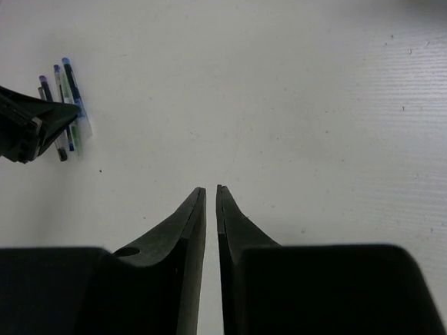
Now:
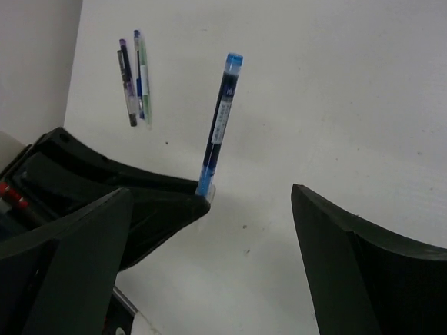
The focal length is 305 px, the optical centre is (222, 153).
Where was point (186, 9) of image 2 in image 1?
[104, 39]
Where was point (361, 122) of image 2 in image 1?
[276, 114]
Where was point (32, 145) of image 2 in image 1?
moved
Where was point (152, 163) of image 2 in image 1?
[87, 194]
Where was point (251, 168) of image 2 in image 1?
[186, 177]
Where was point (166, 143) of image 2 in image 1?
[100, 171]
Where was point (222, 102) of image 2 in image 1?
moved
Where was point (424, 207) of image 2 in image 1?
[339, 178]
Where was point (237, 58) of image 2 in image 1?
moved
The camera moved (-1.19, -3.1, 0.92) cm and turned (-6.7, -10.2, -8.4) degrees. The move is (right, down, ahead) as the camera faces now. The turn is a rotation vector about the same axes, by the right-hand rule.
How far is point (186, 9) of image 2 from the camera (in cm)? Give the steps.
Same point in image 1: (104, 39)
Lens distortion: small
With the camera's turn undone = (104, 39) rotated by (6.7, 10.2, 8.4) degrees = (179, -10)
Disparity in y = -10 - 9 = -19 px
Pixels from centre = -10 - 153 = -163 px
Depth = (focal length * move down - pixels from centre * move ahead) / disparity = (305 * (-3.1) - (-163) * 0.92) / (-19) = (-945.5 - (-149.96)) / (-19) = -795.54 / (-19) = 41.9 cm
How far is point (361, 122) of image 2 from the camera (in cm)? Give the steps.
Same point in image 1: (276, 114)
Lens distortion: small
With the camera's turn undone = (276, 114) rotated by (6.7, 10.2, 8.4) degrees = (345, 87)
Disparity in y = 87 - 122 = -35 px
Pixels from centre = 87 - 153 = -66 px
Depth = (focal length * move down - pixels from centre * move ahead) / disparity = (305 * (-3.1) - (-66) * 0.92) / (-35) = (-945.5 - (-60.72)) / (-35) = -884.78 / (-35) = 25.3 cm
